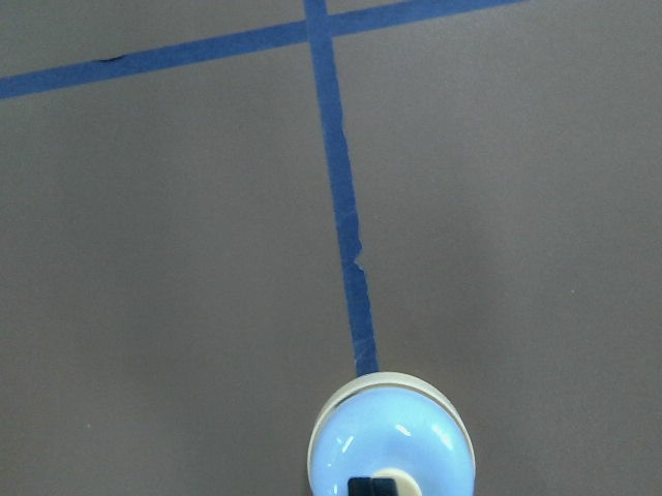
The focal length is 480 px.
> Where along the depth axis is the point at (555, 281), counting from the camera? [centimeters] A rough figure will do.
The point at (555, 281) sits about 20 centimeters away.
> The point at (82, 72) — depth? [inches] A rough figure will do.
About 9 inches.
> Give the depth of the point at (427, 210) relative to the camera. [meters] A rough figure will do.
Roughly 0.20 meters from the viewpoint.
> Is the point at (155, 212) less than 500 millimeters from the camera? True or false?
true
